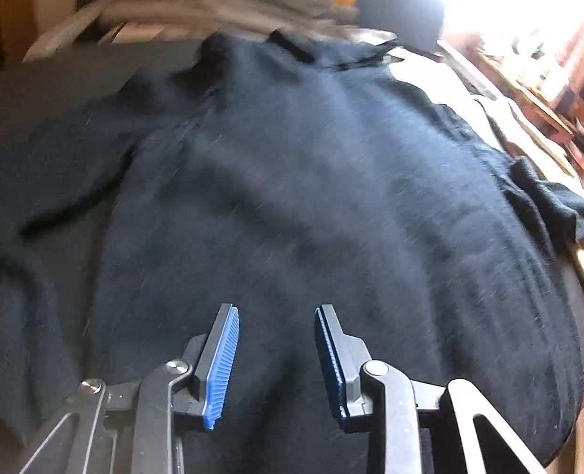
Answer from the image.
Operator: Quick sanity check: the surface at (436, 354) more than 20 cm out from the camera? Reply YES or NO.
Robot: NO
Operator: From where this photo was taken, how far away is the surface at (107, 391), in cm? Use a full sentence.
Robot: The surface at (107, 391) lies at roughly 6.2 cm from the camera.
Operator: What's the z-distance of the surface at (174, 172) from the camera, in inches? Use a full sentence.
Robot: The range from the camera to the surface at (174, 172) is 6.7 in.
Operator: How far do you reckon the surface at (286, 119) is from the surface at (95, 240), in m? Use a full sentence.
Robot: The surface at (286, 119) and the surface at (95, 240) sit about 0.169 m from each other.
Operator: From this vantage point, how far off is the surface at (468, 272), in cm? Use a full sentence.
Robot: The surface at (468, 272) appears at a camera distance of 18.1 cm.
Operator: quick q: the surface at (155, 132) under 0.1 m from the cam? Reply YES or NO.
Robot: NO
